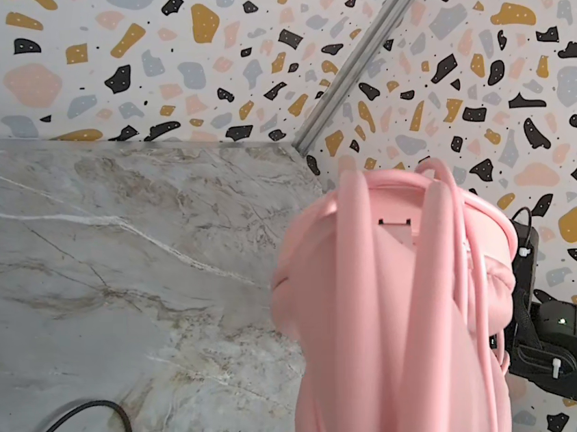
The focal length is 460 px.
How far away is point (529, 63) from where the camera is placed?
27.61 inches

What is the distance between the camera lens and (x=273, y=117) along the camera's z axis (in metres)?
0.909

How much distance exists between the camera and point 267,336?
611mm

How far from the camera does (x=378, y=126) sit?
0.899 m

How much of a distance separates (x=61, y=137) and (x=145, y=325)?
11.37 inches

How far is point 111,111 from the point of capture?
701 mm

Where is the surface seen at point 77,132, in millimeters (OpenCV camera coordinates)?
(-269, -106, 699)

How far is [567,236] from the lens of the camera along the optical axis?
2.269 ft

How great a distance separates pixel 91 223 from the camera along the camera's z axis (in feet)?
1.962

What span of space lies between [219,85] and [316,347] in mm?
712

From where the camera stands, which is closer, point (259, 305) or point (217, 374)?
point (217, 374)

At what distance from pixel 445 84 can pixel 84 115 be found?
56.6 centimetres

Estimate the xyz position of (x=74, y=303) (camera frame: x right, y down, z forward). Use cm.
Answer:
(-20.1, 8.0, 52.5)

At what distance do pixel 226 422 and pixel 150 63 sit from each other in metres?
0.437

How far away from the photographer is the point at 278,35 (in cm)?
75.4

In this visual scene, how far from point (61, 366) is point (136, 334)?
0.232 feet

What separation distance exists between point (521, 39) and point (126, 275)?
2.210 feet

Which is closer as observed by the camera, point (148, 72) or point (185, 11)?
point (185, 11)

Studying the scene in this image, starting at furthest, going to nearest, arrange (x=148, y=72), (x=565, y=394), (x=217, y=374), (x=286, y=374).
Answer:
(x=148, y=72), (x=286, y=374), (x=217, y=374), (x=565, y=394)

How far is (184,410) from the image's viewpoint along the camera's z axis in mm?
503

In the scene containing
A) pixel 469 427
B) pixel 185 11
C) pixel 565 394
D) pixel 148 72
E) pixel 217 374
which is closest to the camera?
pixel 469 427

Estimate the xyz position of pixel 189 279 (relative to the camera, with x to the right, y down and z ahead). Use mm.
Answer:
(-111, 71, 613)
